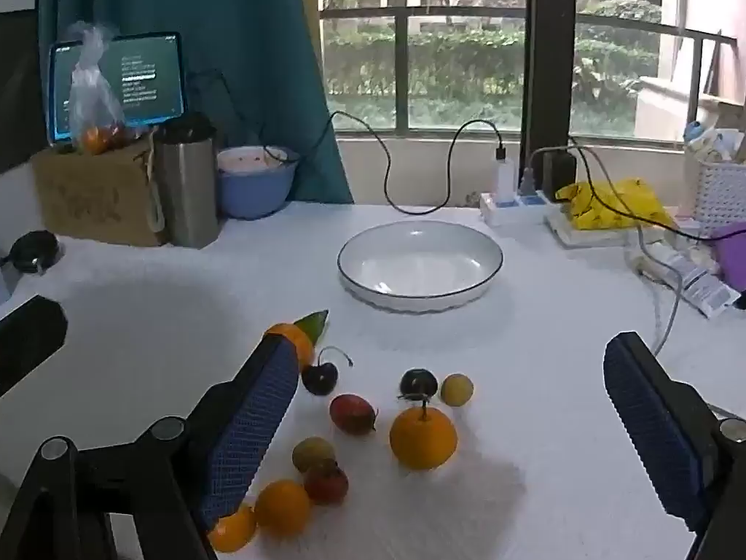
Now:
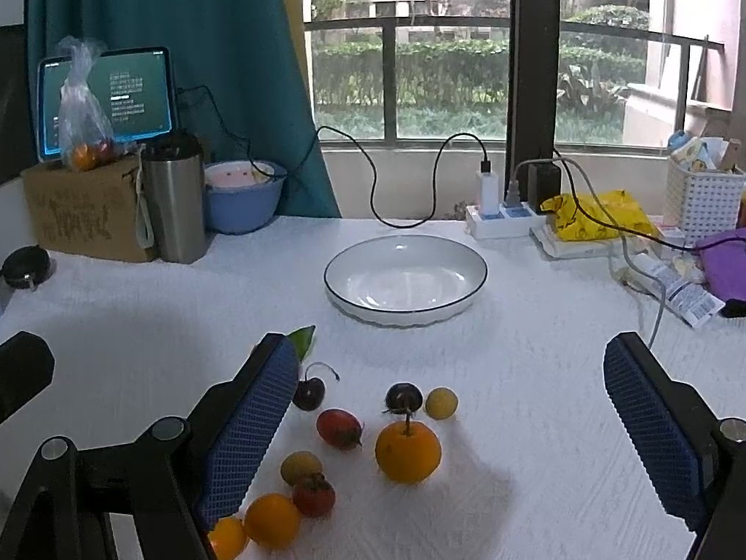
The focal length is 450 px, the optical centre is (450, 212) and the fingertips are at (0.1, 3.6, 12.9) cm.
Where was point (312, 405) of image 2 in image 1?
[325, 389]
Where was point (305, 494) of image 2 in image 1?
[317, 480]
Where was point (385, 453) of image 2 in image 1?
[399, 439]
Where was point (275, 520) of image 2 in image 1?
[286, 507]
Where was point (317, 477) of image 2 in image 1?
[330, 464]
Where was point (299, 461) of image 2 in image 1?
[311, 447]
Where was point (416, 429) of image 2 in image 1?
[432, 415]
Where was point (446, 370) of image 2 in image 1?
[462, 355]
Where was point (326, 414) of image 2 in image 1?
[340, 399]
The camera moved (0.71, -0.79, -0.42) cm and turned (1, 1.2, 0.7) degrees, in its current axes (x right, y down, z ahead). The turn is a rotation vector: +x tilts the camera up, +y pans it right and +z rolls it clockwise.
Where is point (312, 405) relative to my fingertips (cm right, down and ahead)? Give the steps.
Same point in image 1: (325, 389)
Lens distortion: too large to triangulate
Estimated depth ≈ 31.2 cm
Right of the camera ≈ -10.7 cm
Down from the camera ≈ 14.8 cm
From the fingertips = (right, down, depth) − fingertips = (-10.7, 14.8, 31.2) − (0.1, 3.6, 12.9) = (-10.8, 11.2, 18.3) cm
Between the fingers? no
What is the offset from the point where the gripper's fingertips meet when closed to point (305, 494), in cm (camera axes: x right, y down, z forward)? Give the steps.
Same point in image 1: (317, 480)
Lens distortion: too large to triangulate
Estimated depth ≈ 22.1 cm
Right of the camera ≈ -8.7 cm
Down from the camera ≈ 16.9 cm
From the fingertips = (right, down, depth) − fingertips = (-8.7, 16.9, 22.1) − (0.1, 3.6, 12.9) = (-8.8, 13.3, 9.2) cm
Between the fingers? no
